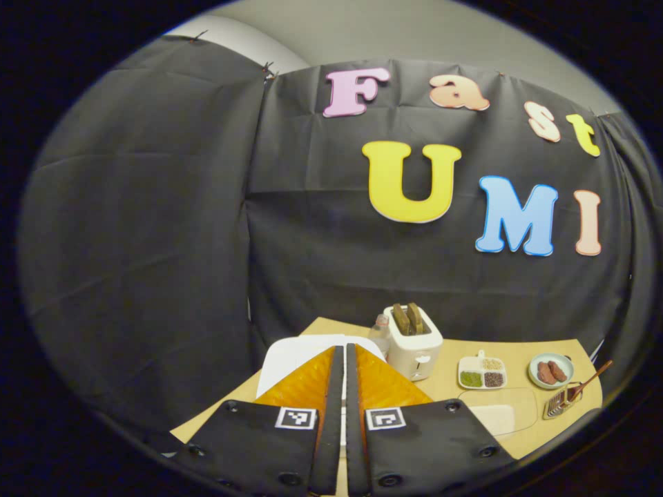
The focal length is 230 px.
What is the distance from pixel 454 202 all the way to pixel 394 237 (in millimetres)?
280

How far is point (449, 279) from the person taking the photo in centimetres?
75.6

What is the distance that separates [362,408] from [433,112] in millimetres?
1011

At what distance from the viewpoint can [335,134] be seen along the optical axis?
82.9 centimetres

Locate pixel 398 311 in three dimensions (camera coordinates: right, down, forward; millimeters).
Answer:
(201, 216, 616)

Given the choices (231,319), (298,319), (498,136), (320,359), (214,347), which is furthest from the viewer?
(298,319)

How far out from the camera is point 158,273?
1.936ft

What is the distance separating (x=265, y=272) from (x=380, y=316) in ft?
2.12

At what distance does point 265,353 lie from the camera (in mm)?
1065

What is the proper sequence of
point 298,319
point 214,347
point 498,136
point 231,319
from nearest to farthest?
point 498,136 < point 214,347 < point 231,319 < point 298,319

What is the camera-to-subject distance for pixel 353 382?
3.66 inches

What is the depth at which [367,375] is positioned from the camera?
0.10 metres

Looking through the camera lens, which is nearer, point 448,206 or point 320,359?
point 320,359

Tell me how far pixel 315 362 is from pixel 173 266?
0.78 metres

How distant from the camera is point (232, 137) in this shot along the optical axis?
2.732 ft

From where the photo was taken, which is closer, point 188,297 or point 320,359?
point 320,359

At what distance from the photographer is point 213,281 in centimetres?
81.6

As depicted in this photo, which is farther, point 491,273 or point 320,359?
point 491,273

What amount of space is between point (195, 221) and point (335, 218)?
563 mm

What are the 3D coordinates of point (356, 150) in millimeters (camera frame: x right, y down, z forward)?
(93, -450, 804)

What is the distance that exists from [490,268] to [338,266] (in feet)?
2.03

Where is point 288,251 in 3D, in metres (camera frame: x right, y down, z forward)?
(-0.190, 0.015, 0.957)

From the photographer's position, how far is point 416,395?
7.6cm
